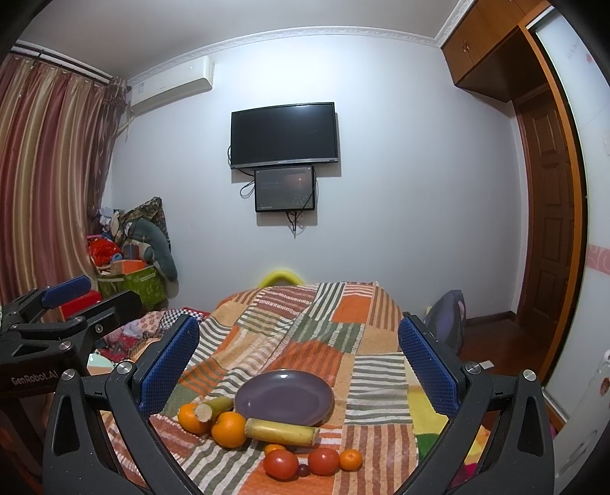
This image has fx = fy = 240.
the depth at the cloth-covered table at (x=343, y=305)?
Roughly 32.2 in
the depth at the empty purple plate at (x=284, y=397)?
Roughly 16.3 in
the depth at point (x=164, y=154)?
Roughly 62.8 in
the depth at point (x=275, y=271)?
Roughly 64.2 in
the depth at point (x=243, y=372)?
Roughly 19.3 in
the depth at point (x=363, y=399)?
Roughly 15.2 in
